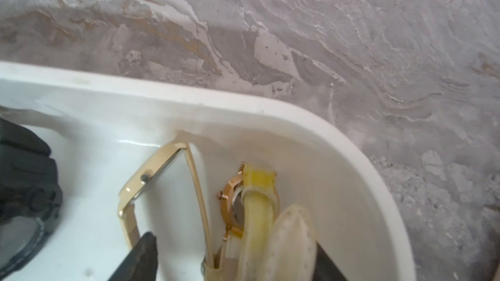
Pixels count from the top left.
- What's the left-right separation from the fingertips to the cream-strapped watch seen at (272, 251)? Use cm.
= 1.1 to the right
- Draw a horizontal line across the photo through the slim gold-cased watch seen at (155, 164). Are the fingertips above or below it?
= below
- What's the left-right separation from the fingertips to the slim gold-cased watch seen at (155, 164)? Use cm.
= 3.7 to the left
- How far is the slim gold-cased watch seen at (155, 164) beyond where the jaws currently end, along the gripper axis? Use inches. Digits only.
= 1.4
